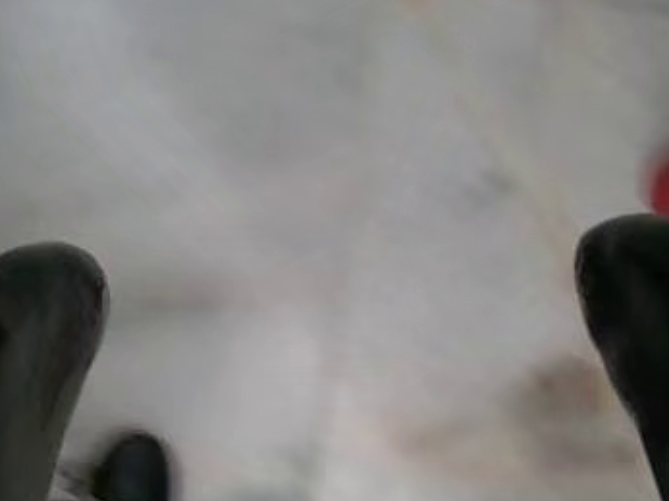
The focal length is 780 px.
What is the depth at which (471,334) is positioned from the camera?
65.5cm

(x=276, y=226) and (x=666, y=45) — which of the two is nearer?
(x=276, y=226)

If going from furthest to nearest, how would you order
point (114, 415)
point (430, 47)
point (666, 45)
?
1. point (666, 45)
2. point (430, 47)
3. point (114, 415)

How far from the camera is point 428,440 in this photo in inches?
25.23

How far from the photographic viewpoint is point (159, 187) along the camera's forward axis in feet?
2.02

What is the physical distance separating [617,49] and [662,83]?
0.211ft

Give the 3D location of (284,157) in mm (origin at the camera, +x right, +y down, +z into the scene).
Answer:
(-41, -75, 637)

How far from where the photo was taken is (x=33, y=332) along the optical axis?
7.3cm

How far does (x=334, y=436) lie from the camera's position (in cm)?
62.6

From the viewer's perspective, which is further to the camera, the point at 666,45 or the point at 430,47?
the point at 666,45

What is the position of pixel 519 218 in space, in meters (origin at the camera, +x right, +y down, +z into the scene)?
(0.156, -0.026, 0.682)

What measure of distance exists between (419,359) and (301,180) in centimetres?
17.6

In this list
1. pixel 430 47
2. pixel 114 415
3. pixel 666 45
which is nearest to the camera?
pixel 114 415

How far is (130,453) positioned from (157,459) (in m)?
0.02

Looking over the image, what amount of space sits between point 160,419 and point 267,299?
5.02 inches

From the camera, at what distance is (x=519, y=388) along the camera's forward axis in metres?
0.66

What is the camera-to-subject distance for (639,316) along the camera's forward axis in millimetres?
90

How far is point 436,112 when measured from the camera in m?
0.68

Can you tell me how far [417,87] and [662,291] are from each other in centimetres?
61.0

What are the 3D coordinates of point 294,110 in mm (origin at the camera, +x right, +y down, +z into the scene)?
(-34, -113, 643)

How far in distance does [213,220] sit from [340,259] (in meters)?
0.11

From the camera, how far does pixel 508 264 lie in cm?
67.1

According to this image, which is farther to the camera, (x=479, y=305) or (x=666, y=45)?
(x=666, y=45)
